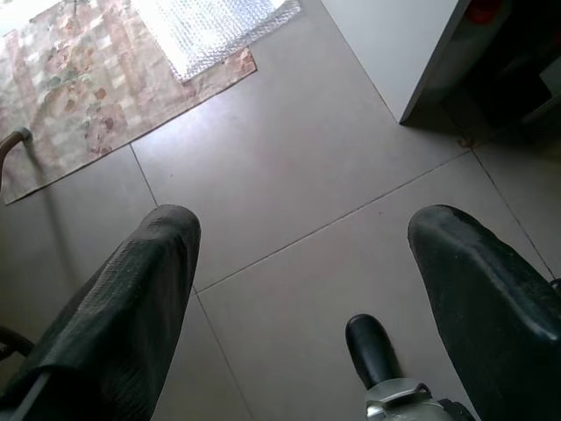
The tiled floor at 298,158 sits 694 mm from the camera.
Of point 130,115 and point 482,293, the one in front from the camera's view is point 482,293.
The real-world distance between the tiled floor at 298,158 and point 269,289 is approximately 260 mm.
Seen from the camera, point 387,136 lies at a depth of 675 mm.
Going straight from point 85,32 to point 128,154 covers 323 mm.
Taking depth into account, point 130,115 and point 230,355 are 542 mm apart.
